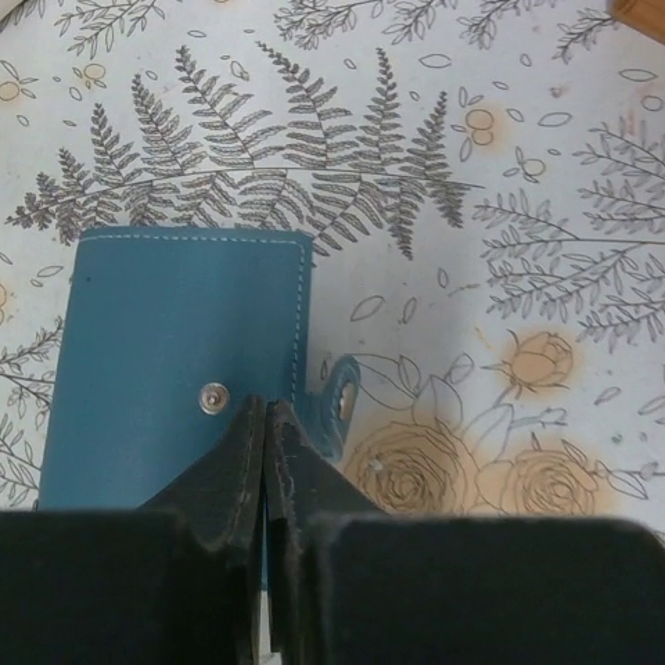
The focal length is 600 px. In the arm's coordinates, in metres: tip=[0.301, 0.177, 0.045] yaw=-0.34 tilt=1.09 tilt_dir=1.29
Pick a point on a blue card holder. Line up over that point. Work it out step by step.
Blue card holder: at (187, 305)
Where the gripper would land: (282, 425)
Error right in the image ~ -0.024 m
Error up in the image ~ 0.033 m
Image right, in the arm's axes = (cos(yaw), sin(yaw)) = (cos(-0.34), sin(-0.34)) = (0.943, -0.333)
Image up, in the arm's axes = (-sin(yaw), cos(yaw)) = (0.333, 0.943)
Move = error right * image right + error up * image up = -0.024 * (0.943, -0.333) + 0.033 * (0.333, 0.943) = (-0.012, 0.039) m
New position = tip + move = (0.301, 0.177) + (-0.012, 0.039) = (0.289, 0.216) m
Length of the move = sqrt((-0.012)**2 + 0.039**2) = 0.041 m
Lined up before the move (within 0.02 m)? 0.041 >= 0.02, so no
